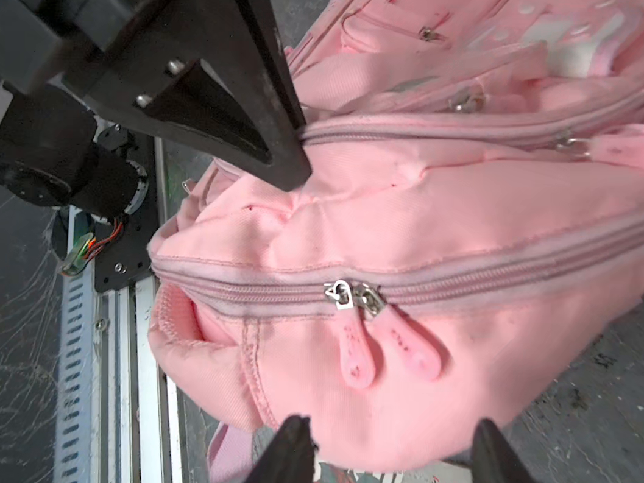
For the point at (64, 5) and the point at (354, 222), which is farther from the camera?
point at (354, 222)
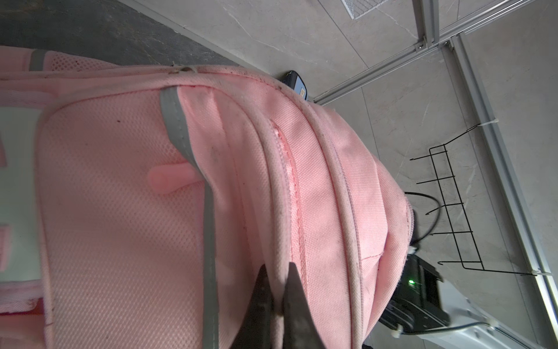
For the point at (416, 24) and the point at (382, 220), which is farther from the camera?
point at (416, 24)
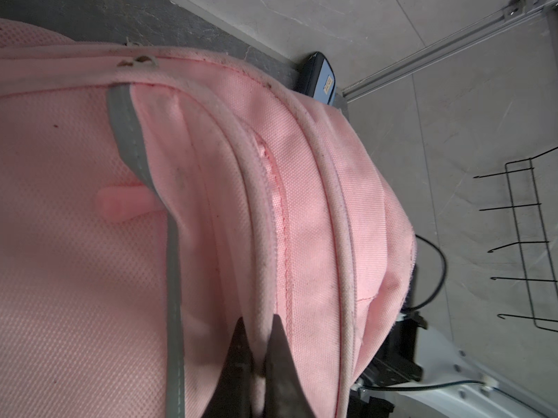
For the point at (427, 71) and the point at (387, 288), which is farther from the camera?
point at (427, 71)
